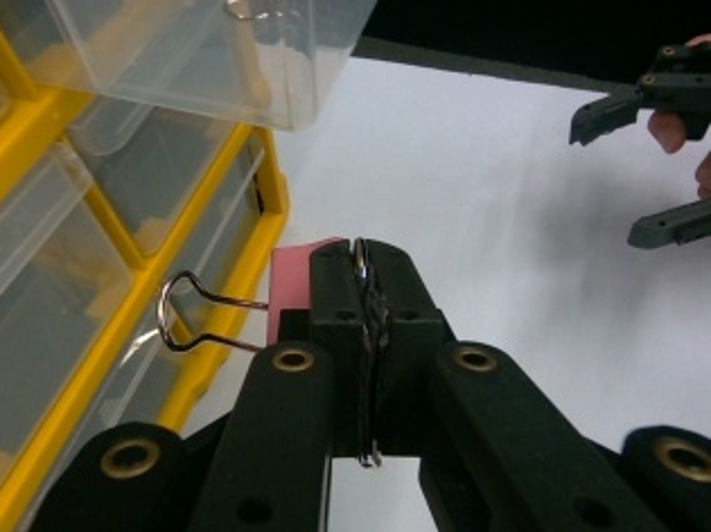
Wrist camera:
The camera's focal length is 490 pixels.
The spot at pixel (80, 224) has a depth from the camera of 17.5 centimetres.
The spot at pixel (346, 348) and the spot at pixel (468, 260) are 30.4 centimetres apart.
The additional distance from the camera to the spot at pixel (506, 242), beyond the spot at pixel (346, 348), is 30.1 centimetres.
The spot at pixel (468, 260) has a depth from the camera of 37.3 centimetres.
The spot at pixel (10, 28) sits 12.6 centimetres from the camera.
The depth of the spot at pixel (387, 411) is 8.4 centimetres.
